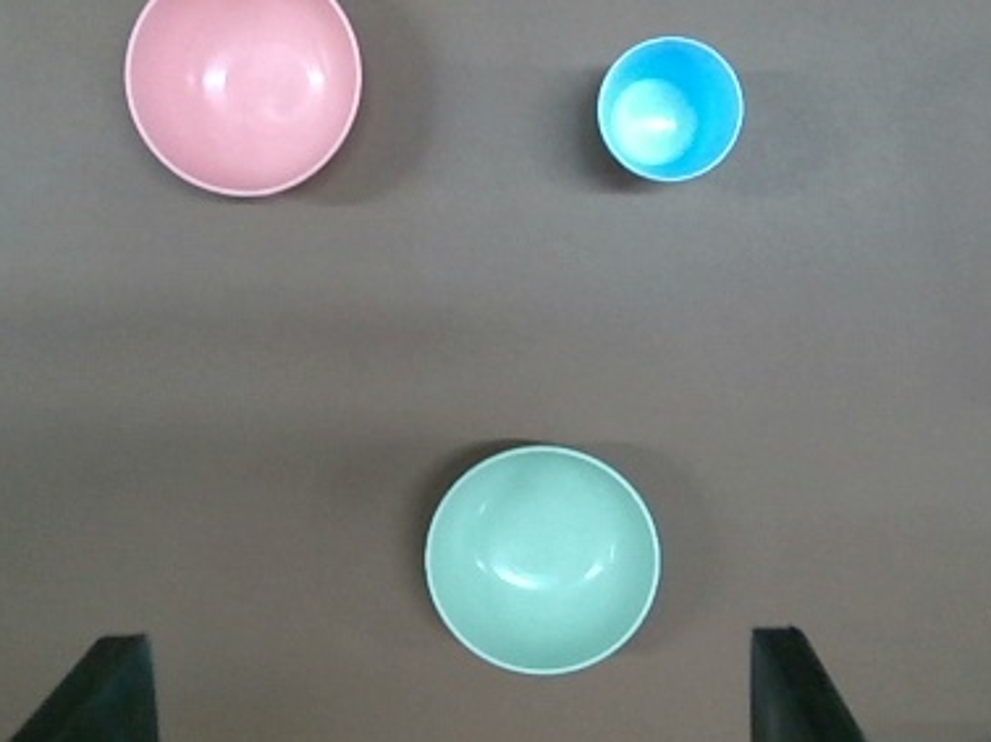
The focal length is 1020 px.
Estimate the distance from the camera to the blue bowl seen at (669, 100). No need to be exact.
603mm
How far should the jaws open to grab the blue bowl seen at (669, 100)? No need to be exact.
85mm
